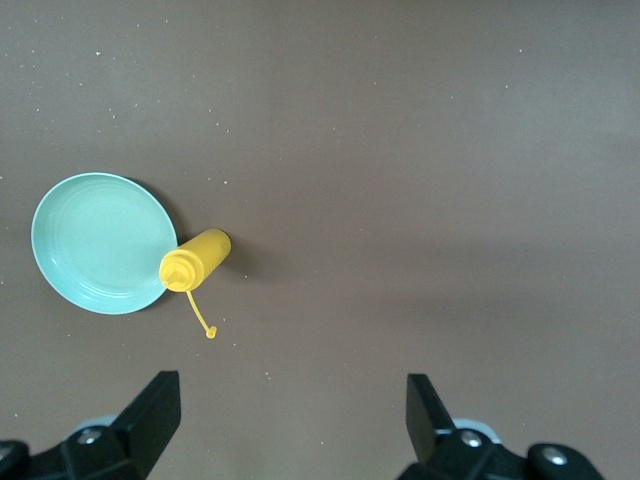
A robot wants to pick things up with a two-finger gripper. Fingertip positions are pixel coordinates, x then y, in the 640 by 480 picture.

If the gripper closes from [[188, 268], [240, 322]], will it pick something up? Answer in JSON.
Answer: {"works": false, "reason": "finger_hits_object"}

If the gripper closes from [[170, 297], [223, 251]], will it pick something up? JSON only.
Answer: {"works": true}

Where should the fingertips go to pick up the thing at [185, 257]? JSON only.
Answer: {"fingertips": [[153, 242], [221, 289]]}

